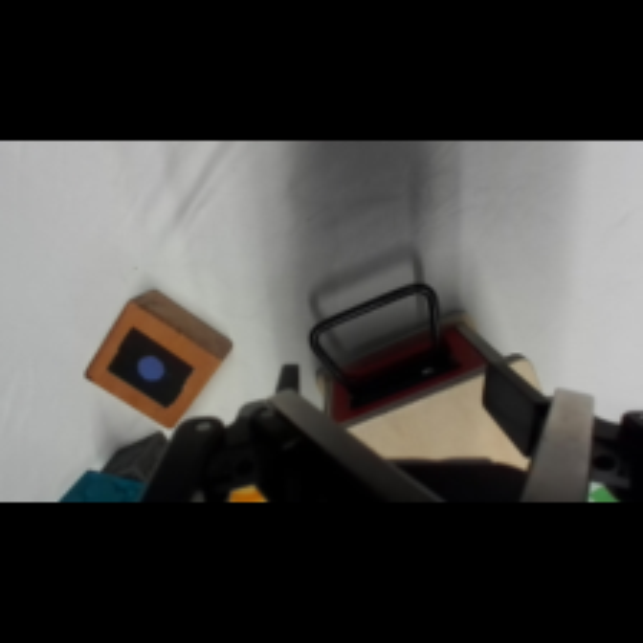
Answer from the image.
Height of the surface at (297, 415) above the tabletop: 221 mm
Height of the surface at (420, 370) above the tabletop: 70 mm
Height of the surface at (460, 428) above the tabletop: 105 mm
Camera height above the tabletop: 308 mm
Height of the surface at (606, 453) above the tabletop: 224 mm
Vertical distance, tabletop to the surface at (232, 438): 218 mm
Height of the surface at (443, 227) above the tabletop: 0 mm
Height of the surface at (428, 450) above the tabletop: 105 mm
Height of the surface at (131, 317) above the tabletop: 37 mm
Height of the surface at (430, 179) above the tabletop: 0 mm
